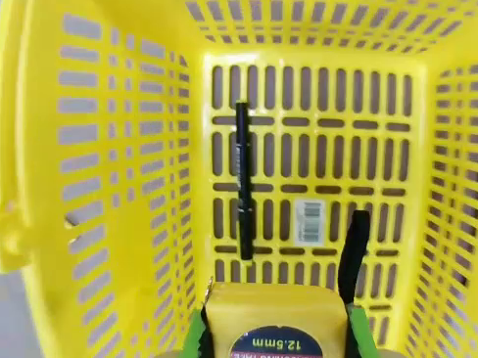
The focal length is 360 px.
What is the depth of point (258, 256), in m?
0.30
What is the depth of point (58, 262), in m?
0.12
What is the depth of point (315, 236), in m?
0.29
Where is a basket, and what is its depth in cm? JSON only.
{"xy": [417, 99], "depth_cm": 26.4}
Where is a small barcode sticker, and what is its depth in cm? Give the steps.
Pixel: (309, 211)
Endpoints: (310, 200), (310, 246)
Span in pixels = 246 − 200 = 46 px
Physical span ≈ 3.9 cm
Depth = focal length × physical span / span in pixels = 360 × 3.9 / 46 = 30.5 cm
